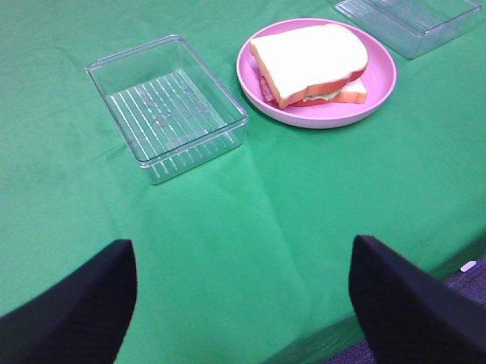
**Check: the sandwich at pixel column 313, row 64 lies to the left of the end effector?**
No.

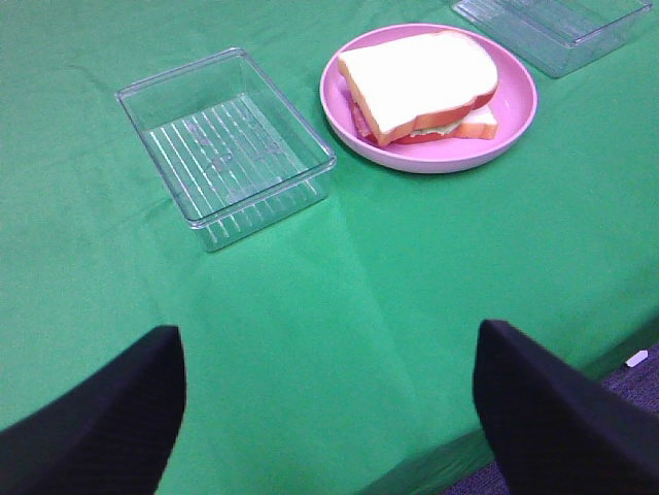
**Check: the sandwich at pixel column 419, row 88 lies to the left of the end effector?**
No.

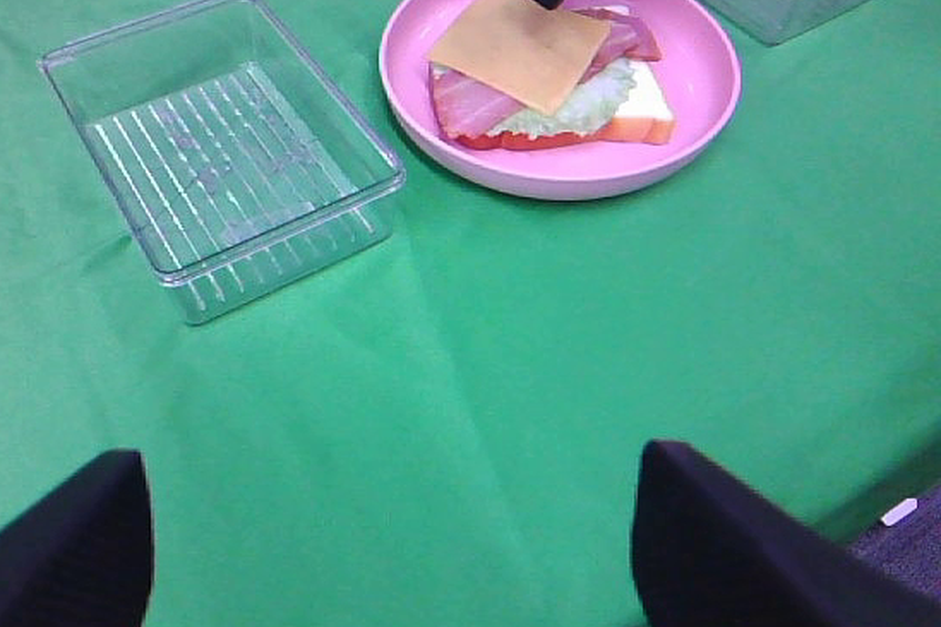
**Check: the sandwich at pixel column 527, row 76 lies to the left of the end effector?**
No.

